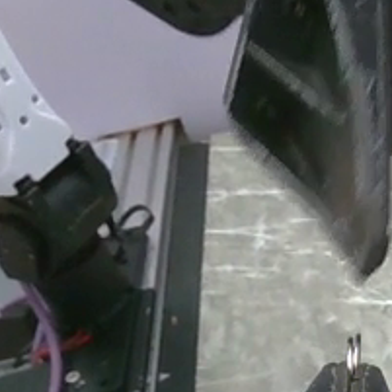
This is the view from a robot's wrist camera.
1. How far does the camera sit from pixel <158, 289> in mm?
660 millimetres
2. Which of pixel <316, 147> and pixel <240, 12> is at the front, depth-wise?
Pixel <316, 147>
3. How much farther from the camera is pixel <281, 226> than pixel <63, 168> in mm?
106 millimetres
4. How far back from the lens is pixel <73, 116> in mm?
898 millimetres
5. Checking: how far is pixel <268, 137> from my camera right now in mm?
219 millimetres
6. What's the as-the-crow-flies distance from pixel <73, 116> to pixel <240, 12> in mm?
596 millimetres
